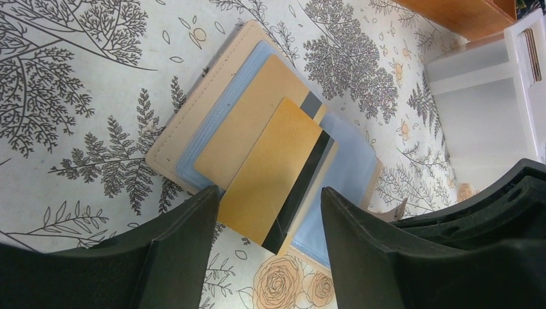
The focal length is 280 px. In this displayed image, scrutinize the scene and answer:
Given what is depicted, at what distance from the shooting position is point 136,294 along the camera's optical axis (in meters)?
0.063

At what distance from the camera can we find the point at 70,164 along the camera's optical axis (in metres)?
0.119

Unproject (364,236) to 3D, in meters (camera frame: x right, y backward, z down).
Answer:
(0.027, -0.083, 0.024)

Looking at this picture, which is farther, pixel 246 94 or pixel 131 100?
pixel 246 94

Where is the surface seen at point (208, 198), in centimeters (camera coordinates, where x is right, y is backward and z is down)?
(-3.1, -12.8, 1.9)

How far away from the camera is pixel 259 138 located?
163mm

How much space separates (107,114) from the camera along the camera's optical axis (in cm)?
12.8

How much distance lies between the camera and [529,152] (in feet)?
0.848

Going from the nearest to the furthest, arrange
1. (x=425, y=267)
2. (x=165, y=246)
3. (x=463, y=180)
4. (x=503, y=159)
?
(x=425, y=267), (x=165, y=246), (x=503, y=159), (x=463, y=180)

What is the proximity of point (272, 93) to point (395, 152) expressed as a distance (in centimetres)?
15.1

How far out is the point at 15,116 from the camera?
110mm

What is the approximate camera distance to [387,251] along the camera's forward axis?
0.221 feet

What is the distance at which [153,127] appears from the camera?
5.48 inches

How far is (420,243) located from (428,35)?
1.041ft

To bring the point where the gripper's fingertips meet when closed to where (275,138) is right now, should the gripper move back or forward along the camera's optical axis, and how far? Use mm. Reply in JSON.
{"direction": "forward", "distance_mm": 19}

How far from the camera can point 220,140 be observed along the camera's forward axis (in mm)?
151

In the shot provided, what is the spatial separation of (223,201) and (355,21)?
0.192 meters

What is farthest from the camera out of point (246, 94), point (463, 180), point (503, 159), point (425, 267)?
point (463, 180)

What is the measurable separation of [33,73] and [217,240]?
11.4 centimetres

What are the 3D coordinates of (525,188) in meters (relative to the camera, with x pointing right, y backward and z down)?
(0.106, -0.116, 0.013)

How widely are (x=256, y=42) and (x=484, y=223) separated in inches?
5.95

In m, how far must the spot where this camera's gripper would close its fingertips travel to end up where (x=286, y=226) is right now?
0.033

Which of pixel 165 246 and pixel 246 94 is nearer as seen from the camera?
pixel 165 246

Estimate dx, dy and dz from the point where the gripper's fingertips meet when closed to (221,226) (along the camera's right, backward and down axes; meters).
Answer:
(-0.028, -0.008, 0.020)

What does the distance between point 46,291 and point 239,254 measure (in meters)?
0.127

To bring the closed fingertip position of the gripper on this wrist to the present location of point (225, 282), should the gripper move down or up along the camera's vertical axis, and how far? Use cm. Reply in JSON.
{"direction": "down", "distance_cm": 5.2}

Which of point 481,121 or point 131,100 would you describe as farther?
point 481,121
